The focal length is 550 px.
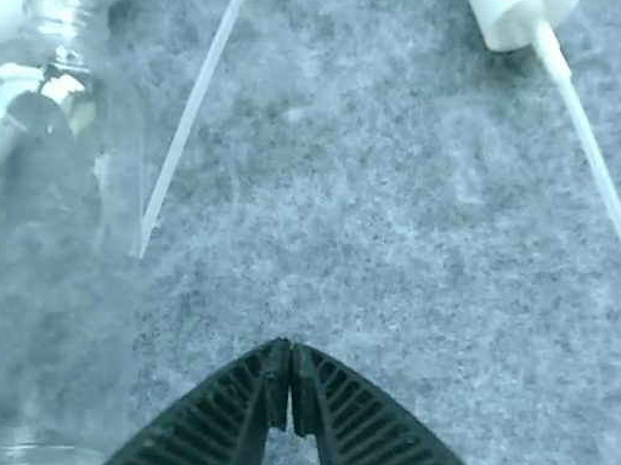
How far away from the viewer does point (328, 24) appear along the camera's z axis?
14.8 centimetres

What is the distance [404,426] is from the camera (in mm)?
93

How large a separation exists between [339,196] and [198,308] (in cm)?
4.5

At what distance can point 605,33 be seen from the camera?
0.460ft

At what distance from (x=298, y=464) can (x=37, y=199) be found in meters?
0.091

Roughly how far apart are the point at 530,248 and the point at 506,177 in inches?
0.73

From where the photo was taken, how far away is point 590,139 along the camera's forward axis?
0.136 m

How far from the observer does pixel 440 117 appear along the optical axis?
140 mm

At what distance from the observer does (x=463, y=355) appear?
0.129 metres

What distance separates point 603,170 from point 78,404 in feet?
0.463

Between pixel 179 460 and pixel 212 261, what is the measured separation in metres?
0.060

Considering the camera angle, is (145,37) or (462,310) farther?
(145,37)

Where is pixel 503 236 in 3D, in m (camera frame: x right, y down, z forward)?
(0.048, 0.001, 0.133)

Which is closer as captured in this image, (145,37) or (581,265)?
(581,265)

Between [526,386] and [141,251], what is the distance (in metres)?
0.100

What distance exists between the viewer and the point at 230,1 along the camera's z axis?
0.496 ft

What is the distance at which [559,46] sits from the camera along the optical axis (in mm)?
141

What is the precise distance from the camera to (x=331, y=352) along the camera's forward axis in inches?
5.20

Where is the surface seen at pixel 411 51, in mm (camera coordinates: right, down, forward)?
(26, -47, 144)

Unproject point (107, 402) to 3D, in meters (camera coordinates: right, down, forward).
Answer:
(-0.049, 0.042, 0.134)
